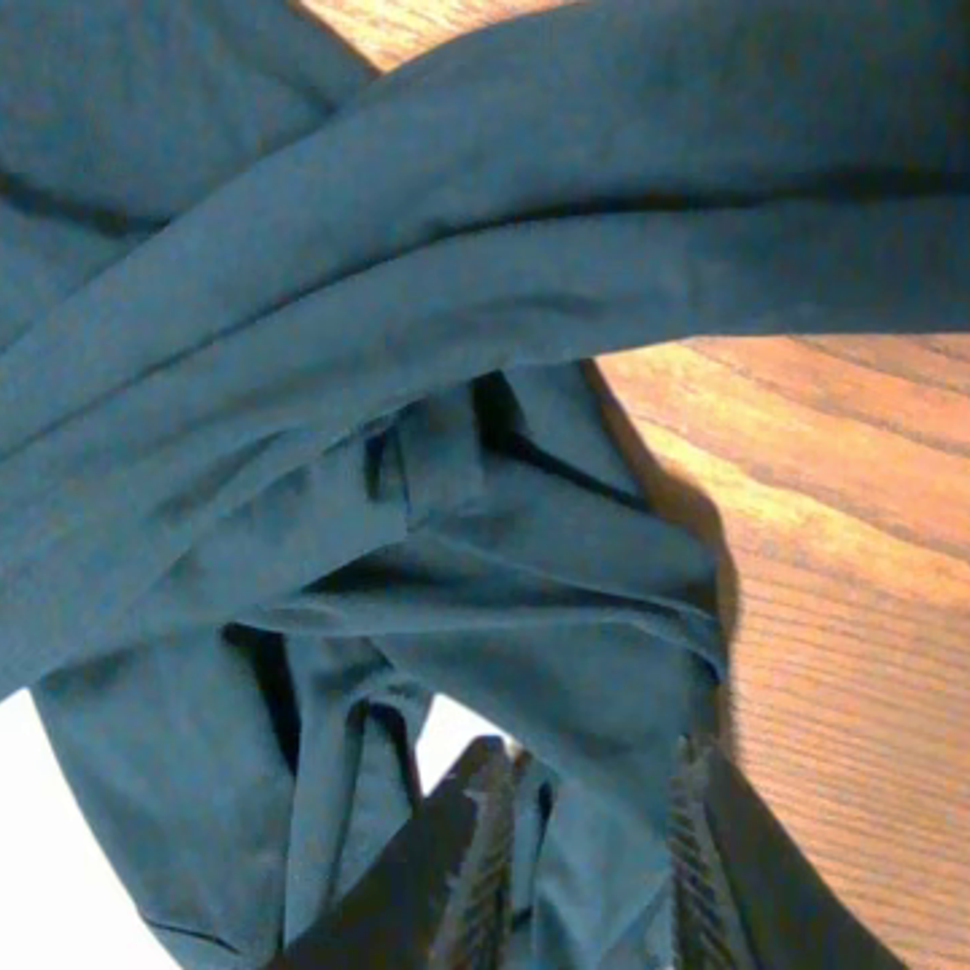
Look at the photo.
Operator: How far past the fingertips, in the pointing direction, is the black garment near (184,284)?
Robot: 175 mm
Operator: Relative to the gripper, how far over to the left or right is the black garment near (184,284)?
Robot: 117 mm to the left
Operator: Vertically, in the tool's frame, how far is it from the tool tip's line to the black garment near (184,284)?
Robot: 19 mm up
